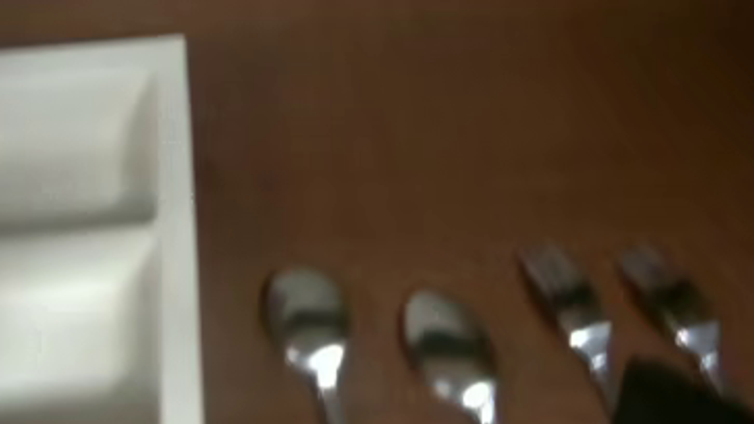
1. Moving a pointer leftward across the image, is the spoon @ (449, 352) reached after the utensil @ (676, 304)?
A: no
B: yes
B
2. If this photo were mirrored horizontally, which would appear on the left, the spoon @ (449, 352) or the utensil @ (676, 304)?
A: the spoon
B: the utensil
B
